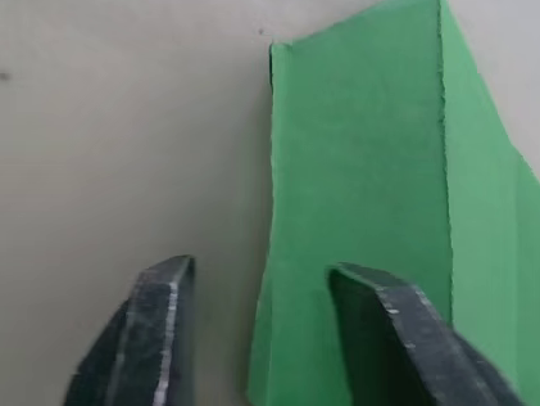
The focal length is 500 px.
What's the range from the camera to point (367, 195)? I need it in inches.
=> 4.8 inches.
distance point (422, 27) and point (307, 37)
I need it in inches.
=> 1.2 inches.
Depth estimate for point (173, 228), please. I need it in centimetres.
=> 11.2 centimetres.
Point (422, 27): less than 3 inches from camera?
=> No.
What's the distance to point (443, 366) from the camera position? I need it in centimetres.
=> 6.6 centimetres.
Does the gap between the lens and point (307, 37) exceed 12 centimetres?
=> Yes.
